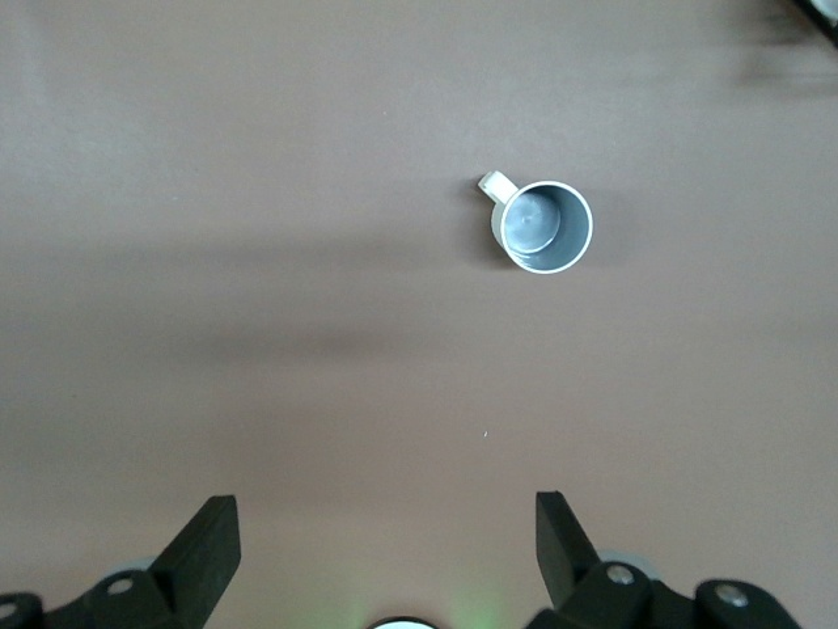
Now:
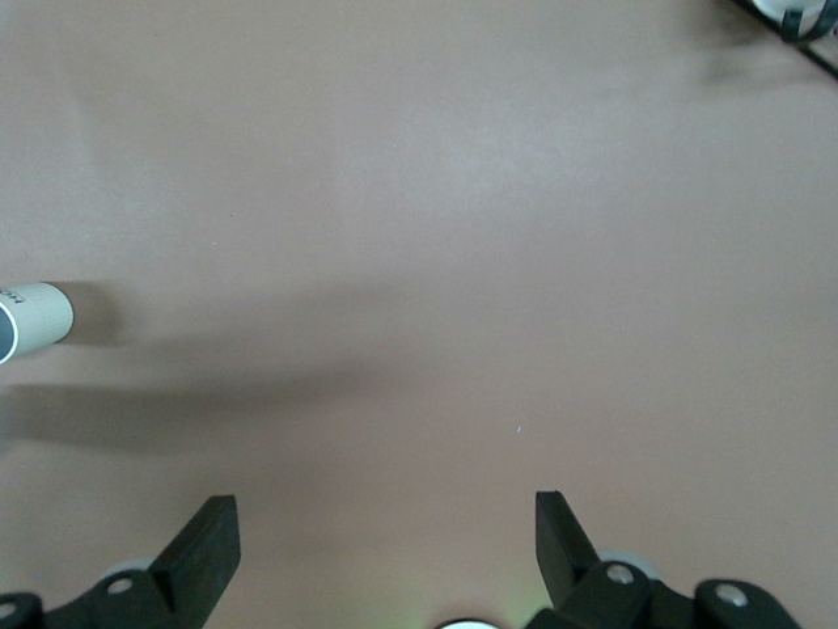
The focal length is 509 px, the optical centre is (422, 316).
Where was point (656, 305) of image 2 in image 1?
[648, 322]
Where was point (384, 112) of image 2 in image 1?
[377, 72]
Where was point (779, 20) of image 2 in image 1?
[834, 21]
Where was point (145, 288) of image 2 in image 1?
[97, 239]
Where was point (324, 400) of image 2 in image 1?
[281, 380]
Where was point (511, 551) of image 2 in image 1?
[462, 555]
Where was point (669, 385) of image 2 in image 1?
[650, 407]
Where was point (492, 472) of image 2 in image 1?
[452, 474]
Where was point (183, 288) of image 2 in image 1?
[139, 244]
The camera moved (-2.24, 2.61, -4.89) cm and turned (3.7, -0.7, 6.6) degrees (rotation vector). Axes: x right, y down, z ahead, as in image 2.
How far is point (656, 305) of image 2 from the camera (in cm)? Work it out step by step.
Same point in image 1: (648, 322)
Lens distortion: small
With the camera's turn undone = (648, 322) rotated by (-3.7, 0.7, -6.6) degrees = (657, 328)
Disparity in y = 328 − 305 = 23 px
Pixels from centre = 328 − 316 = 12 px
Depth = (focal length × move down − pixels from centre × move ahead) ÷ disparity = (509 × 2.61 − 12 × (-4.89)) ÷ 23 = (1328.49 − (-58.68)) ÷ 23 = 1387.17 ÷ 23 = 60.3 cm
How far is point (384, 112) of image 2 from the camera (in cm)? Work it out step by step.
Same point in image 1: (377, 72)
Lens distortion: small
With the camera's turn undone = (377, 72) rotated by (-3.7, 0.7, -6.6) degrees = (359, 118)
Disparity in x = 359 − 384 = -25 px
Pixels from centre = 359 − 422 = -63 px
Depth = (focal length × move right − pixels from centre × move ahead) ÷ disparity = (509 × (-2.24) − (-63) × (-4.89)) ÷ (-25) = (-1140.16 − 308.07) ÷ (-25) = -1448.23 ÷ (-25) = 57.9 cm
